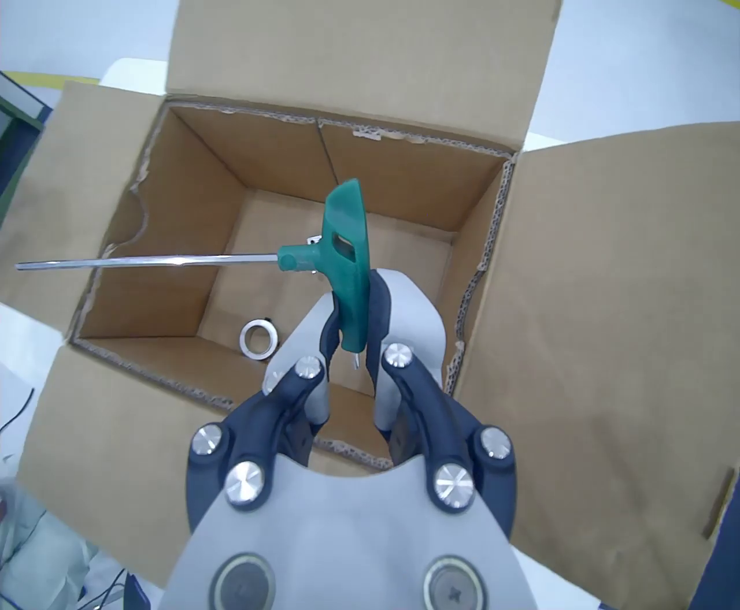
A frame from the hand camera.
measured depth of pixel (369, 410)	273 millimetres
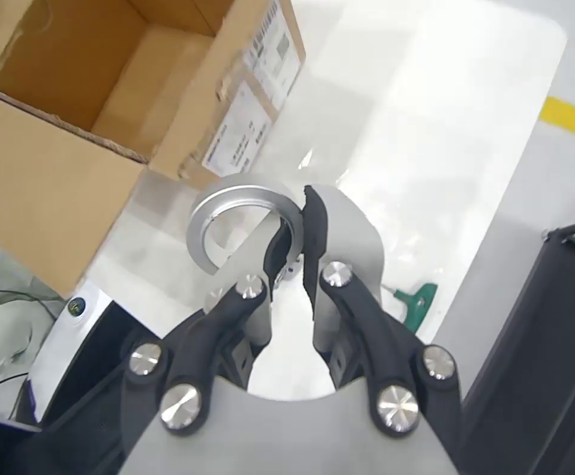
measured depth of pixel (70, 236)	240 millimetres
